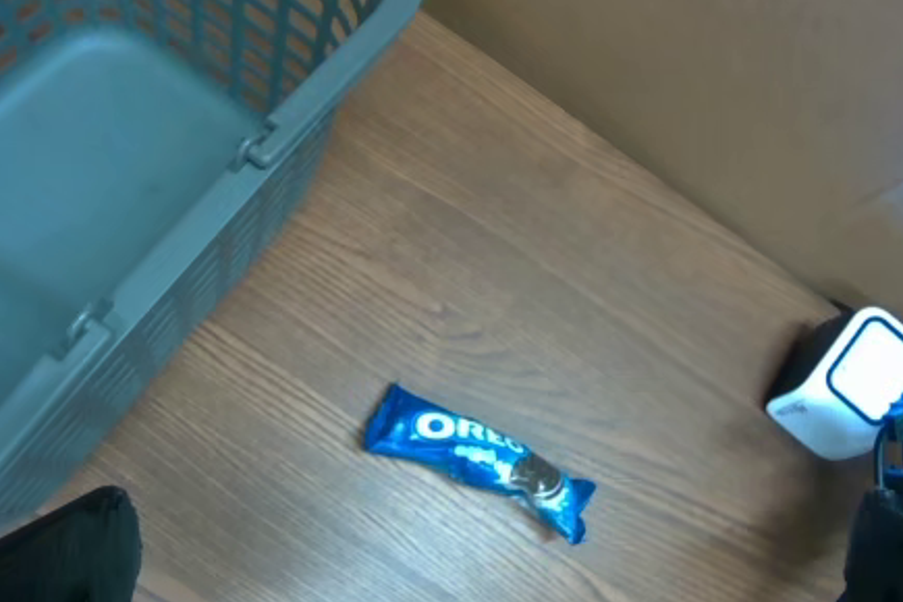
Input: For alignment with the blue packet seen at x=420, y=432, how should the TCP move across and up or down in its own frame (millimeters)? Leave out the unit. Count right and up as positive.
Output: -50, -252
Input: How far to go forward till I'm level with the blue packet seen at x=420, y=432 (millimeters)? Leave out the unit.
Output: 344
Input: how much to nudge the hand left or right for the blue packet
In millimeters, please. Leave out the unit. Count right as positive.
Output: -50
